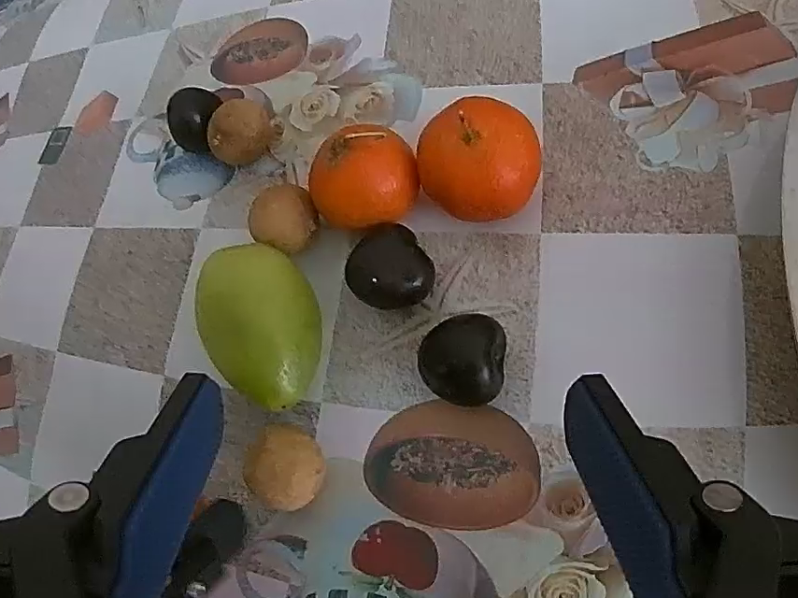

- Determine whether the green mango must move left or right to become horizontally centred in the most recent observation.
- right
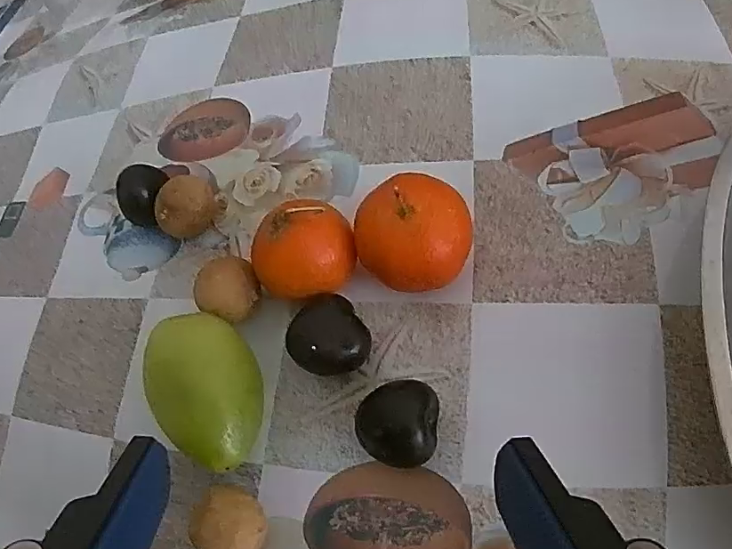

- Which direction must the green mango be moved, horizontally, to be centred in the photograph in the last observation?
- right
